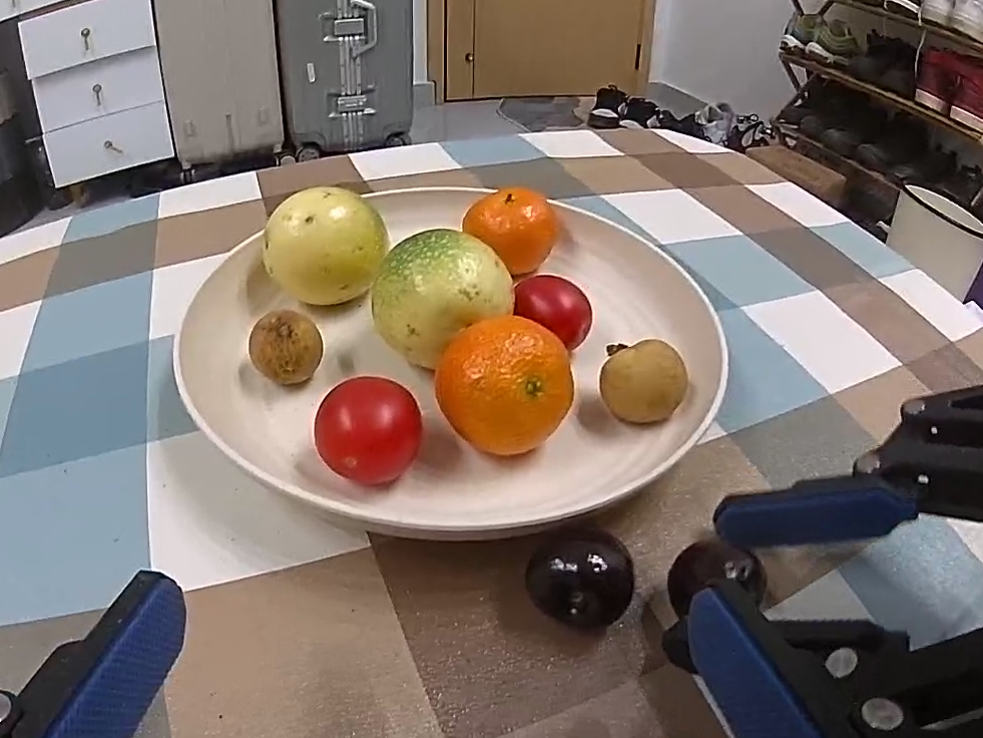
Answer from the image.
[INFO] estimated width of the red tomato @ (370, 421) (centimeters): 3
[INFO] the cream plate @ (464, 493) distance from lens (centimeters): 19
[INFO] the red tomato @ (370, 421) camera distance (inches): 7
